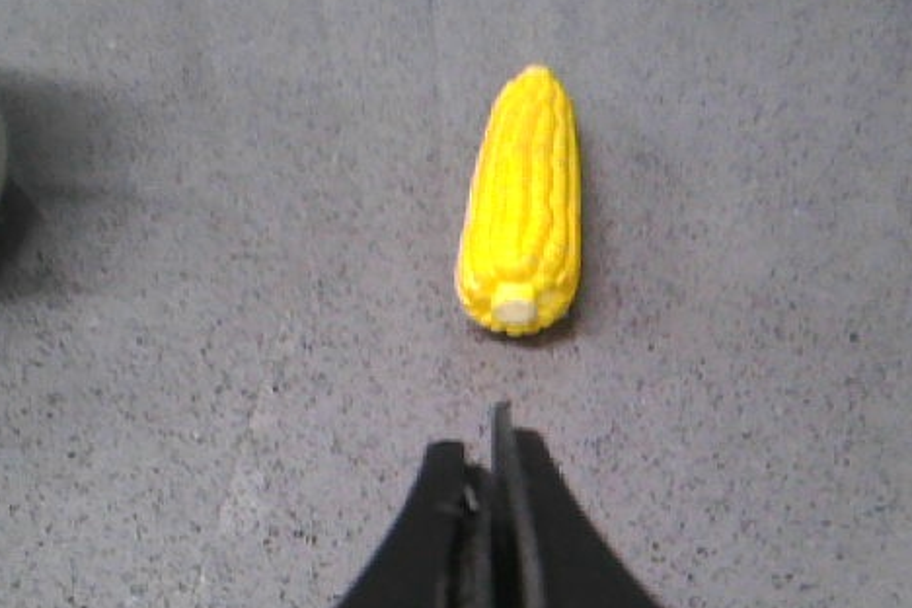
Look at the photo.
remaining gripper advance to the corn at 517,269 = 25 cm
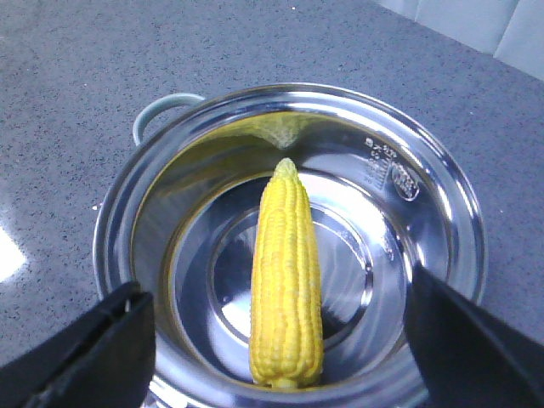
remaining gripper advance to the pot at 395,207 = 20 cm
